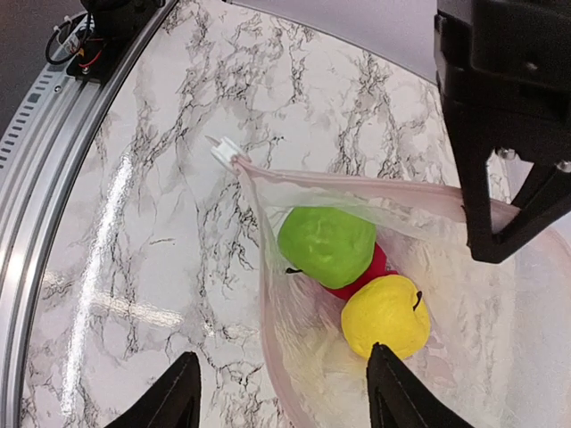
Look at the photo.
Best lateral move for the gripper to clear the round yellow toy fruit @ (385, 312): left.
The round green toy fruit @ (327, 242) is, relative to the gripper in this image, on the right.
For the round green toy fruit @ (327, 242) versus the round yellow toy fruit @ (385, 312) in the camera frame, the vertical direction is up.
